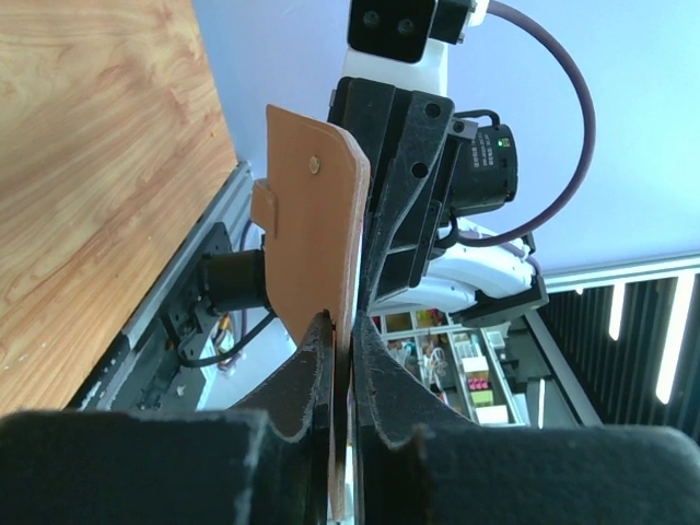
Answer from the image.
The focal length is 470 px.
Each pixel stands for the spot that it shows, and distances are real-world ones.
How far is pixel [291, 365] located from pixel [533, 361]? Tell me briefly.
Looks like 5070 millimetres.
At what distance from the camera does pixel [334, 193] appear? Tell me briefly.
Looks like 130 millimetres.
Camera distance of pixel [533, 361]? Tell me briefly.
4720 millimetres, roughly.
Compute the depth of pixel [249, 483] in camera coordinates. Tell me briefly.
The depth is 32 millimetres.
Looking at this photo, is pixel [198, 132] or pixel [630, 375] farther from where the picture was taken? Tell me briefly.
It's pixel [630, 375].
